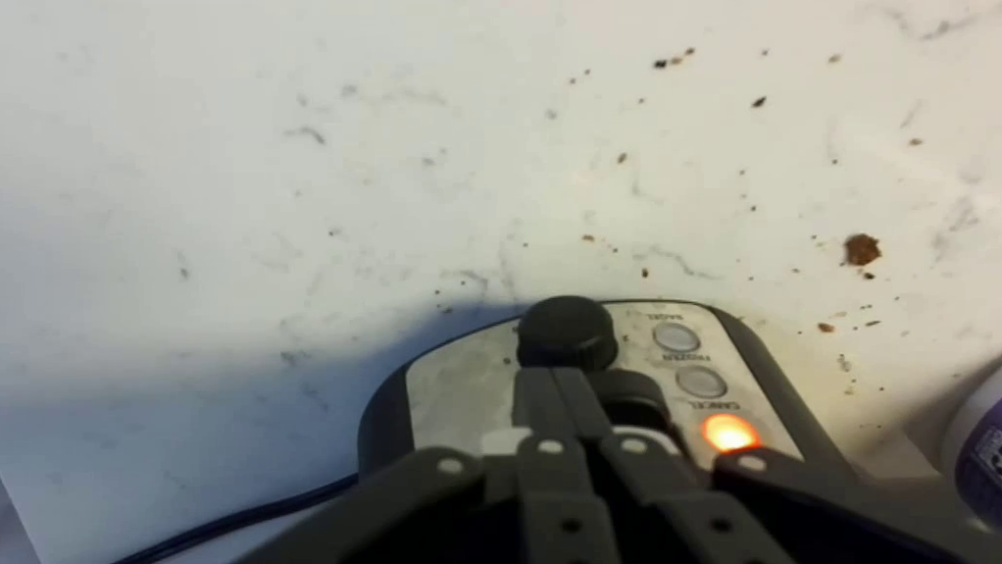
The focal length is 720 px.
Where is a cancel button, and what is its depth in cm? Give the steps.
Location: (729, 433)
Endpoints: (702, 436), (753, 427)
Size in pixels = √((753 − 702)² + (436 − 427)²) = 52 px
Real size ≈ 1.3 cm
Distance = focal length × real size ÷ size in pixels = 720 × 1.3 ÷ 52 = 18.0 cm
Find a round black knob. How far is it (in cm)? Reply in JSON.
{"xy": [568, 330], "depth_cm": 19.8}
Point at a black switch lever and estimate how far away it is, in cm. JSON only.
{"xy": [635, 395], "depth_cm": 18.7}
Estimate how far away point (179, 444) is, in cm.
27.7
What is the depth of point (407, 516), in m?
0.11
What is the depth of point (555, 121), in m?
0.21
